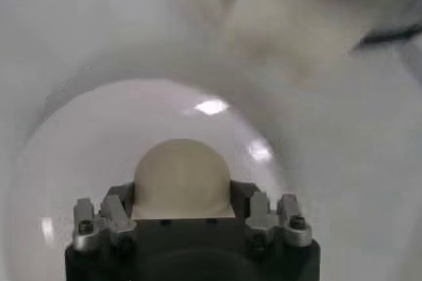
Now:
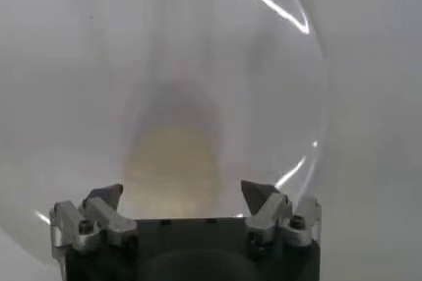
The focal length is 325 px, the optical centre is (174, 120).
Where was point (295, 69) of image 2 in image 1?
hidden
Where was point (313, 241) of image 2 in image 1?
on the gripper
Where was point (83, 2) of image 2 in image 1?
[133, 134]
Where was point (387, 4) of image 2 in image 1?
[352, 223]
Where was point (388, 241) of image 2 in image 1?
out of view
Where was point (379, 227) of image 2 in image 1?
out of view
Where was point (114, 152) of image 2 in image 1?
hidden
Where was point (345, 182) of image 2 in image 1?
out of view
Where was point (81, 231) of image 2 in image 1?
on the gripper
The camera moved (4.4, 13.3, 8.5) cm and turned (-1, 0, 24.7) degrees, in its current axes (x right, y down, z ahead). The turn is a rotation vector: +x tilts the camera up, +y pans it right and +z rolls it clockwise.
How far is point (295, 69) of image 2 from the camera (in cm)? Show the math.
Match in image 1: hidden, so can't triangulate
Depth by eye: about 29.9 cm
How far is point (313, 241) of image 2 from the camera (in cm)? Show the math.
Match in image 1: it moves with the camera, so can't triangulate
Depth by eye: about 15.1 cm
